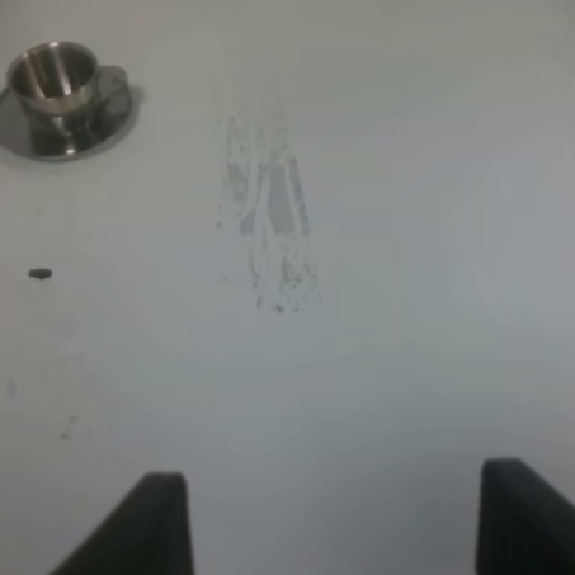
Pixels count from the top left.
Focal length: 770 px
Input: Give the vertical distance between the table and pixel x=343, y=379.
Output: approx. 0.0 cm
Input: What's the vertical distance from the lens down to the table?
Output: approx. 34.5 cm
